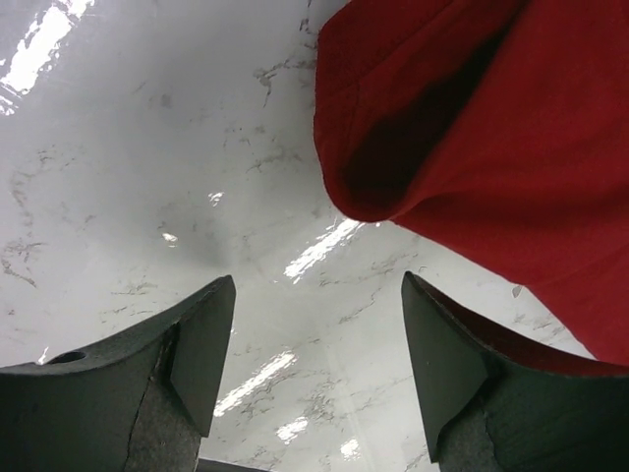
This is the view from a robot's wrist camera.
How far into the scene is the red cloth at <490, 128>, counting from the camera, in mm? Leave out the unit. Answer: 131
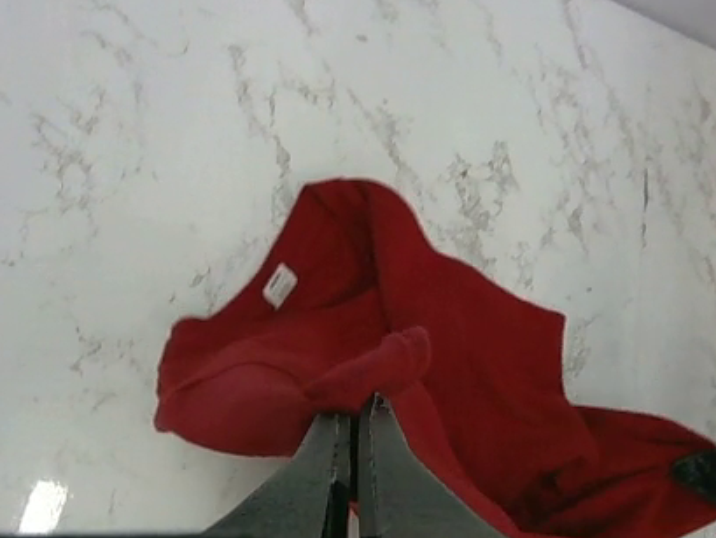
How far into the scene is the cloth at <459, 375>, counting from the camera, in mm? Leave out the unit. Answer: 471
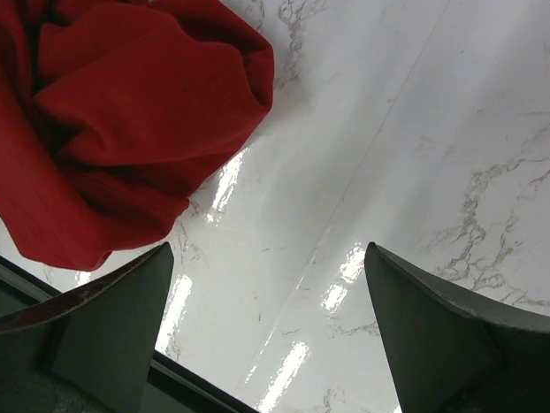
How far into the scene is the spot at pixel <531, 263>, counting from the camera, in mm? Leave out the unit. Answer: 184
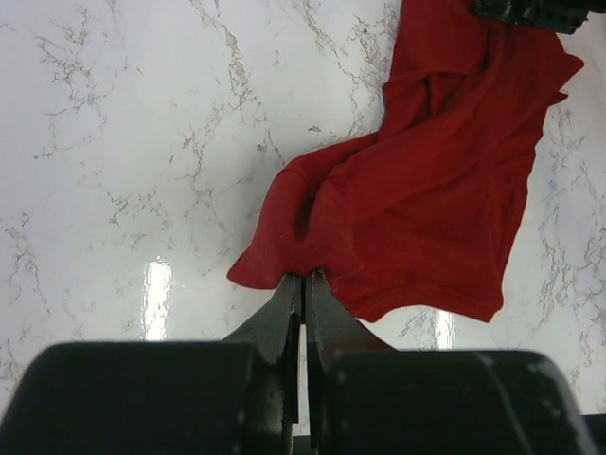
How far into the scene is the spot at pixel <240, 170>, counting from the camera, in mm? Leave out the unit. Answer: 370
